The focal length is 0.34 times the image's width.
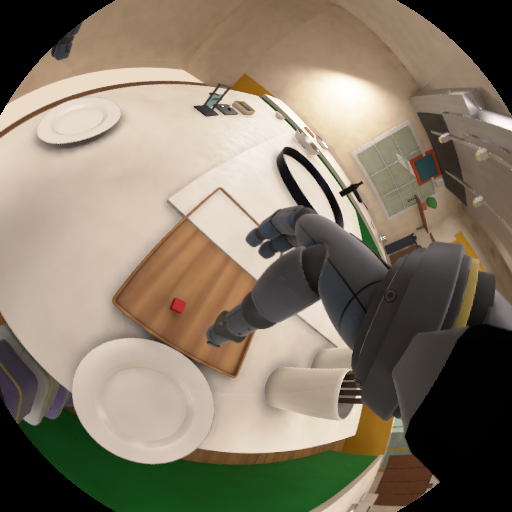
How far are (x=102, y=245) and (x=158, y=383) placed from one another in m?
0.263

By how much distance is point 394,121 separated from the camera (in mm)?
2118

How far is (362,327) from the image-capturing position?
4.3 centimetres

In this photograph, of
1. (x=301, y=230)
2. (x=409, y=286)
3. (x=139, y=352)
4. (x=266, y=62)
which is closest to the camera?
(x=409, y=286)

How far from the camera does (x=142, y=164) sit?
13.20 inches

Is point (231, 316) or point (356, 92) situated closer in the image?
point (231, 316)

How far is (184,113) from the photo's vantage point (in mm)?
506

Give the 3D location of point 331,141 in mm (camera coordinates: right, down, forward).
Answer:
(1684, -2555, 3096)

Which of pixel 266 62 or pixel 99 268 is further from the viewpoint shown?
pixel 266 62

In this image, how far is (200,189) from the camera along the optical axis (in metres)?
0.421

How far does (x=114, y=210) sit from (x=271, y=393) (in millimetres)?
527

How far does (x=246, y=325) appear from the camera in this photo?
0.303 ft

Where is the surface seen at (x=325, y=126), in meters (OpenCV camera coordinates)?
(1.516, -2.824, 2.901)

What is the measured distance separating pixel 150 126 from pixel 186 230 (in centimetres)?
39.9

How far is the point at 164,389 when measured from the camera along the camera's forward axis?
21.4 centimetres

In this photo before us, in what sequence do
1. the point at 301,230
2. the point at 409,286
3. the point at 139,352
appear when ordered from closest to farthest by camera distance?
1. the point at 409,286
2. the point at 301,230
3. the point at 139,352

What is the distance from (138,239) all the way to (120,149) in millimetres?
270

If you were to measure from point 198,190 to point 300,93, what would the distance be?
405.9 cm

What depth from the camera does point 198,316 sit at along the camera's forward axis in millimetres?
315

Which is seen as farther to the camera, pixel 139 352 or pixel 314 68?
pixel 314 68

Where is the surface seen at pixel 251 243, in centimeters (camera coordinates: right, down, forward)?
(-0.5, -1.3, 17.8)

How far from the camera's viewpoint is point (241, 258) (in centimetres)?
43.4

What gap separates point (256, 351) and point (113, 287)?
0.333m
